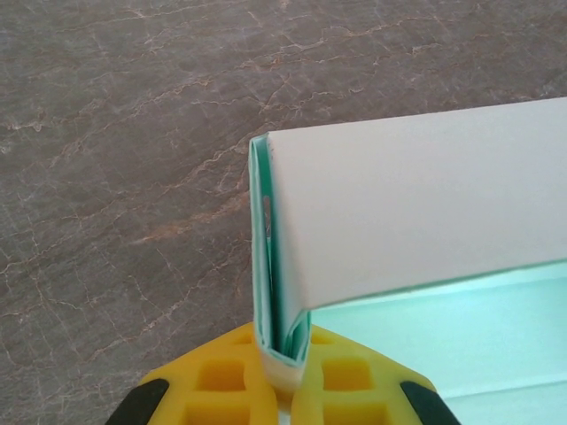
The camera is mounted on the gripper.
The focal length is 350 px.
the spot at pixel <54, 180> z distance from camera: 23.3 cm.
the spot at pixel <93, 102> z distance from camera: 26.2 cm.
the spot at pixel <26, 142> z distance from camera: 24.0 cm.
